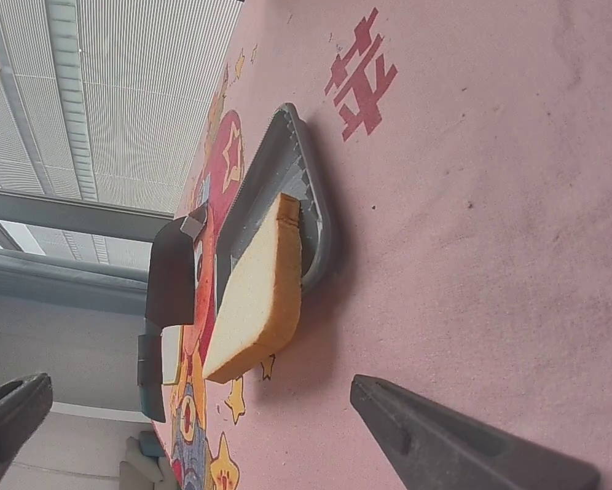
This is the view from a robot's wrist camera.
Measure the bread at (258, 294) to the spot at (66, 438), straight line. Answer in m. 4.576
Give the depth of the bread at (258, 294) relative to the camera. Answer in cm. 13.3
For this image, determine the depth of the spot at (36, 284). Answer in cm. 207.5
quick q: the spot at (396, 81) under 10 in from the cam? Yes.
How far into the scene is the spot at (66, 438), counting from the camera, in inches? 111.5
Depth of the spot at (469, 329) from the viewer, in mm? 76
